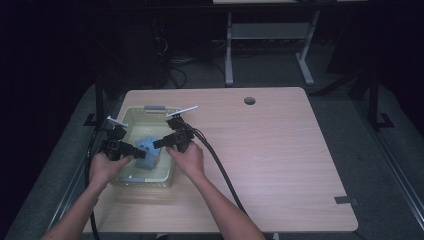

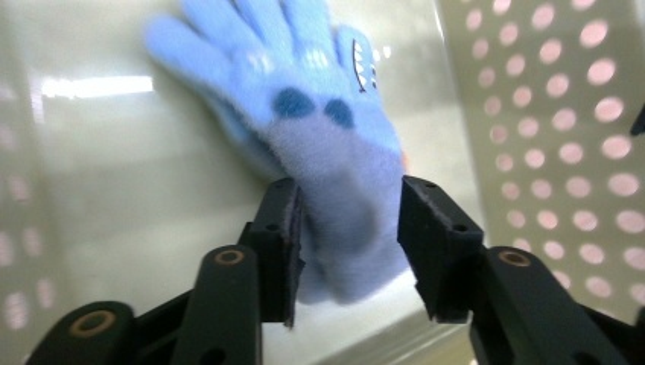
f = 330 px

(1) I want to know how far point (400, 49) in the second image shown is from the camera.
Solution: roughly 17.5 cm
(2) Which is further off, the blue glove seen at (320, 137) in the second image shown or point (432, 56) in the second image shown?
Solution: point (432, 56) in the second image shown
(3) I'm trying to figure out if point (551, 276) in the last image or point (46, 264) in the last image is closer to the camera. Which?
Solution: point (551, 276) in the last image
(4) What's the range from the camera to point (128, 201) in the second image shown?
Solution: roughly 12.2 cm
